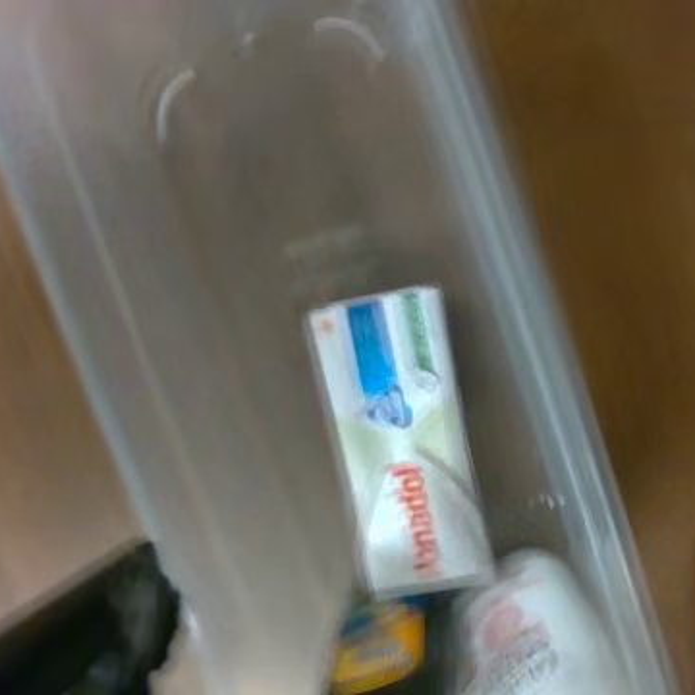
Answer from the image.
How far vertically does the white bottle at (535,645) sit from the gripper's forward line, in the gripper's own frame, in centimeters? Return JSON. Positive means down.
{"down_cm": 11.3}
